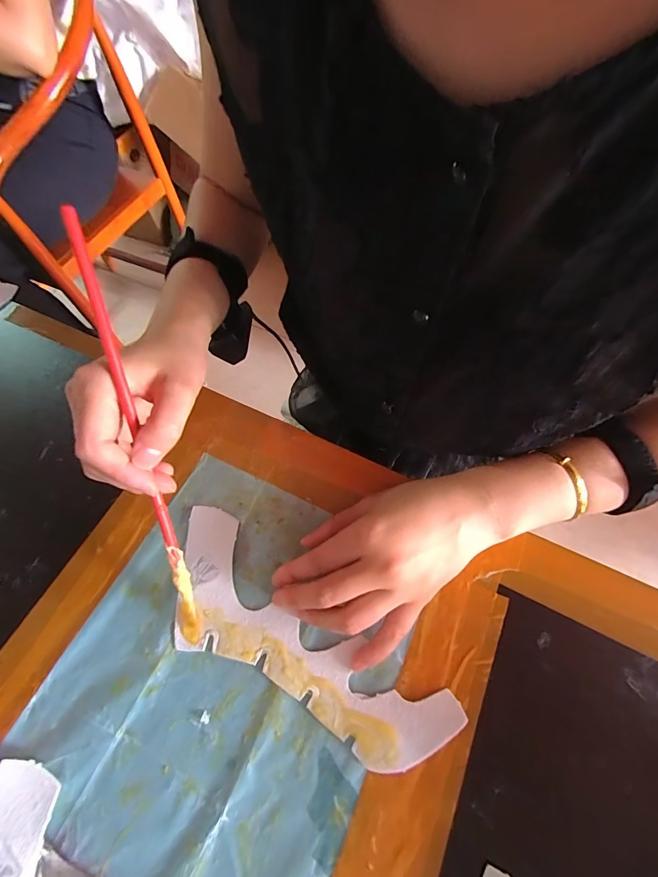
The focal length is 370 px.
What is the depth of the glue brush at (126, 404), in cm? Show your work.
Edge pixels: (70, 205), (197, 644)
Physical size across the line of sight ≈ 27.0 cm
Size in the image = √((197 − 70)² + (644 − 205)²) = 457 px
Depth = focal length × physical size ÷ size in the image = 370 × 27.0 ÷ 457 = 21.9 cm
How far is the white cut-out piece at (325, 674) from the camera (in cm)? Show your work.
Edge pixels: (189, 516), (459, 733)
Physical size across the line of sight ≈ 22.9 cm
Size in the image = √((459 − 189)² + (733 − 516)²) = 346 px
Depth = focal length × physical size ÷ size in the image = 370 × 22.9 ÷ 346 = 24.5 cm
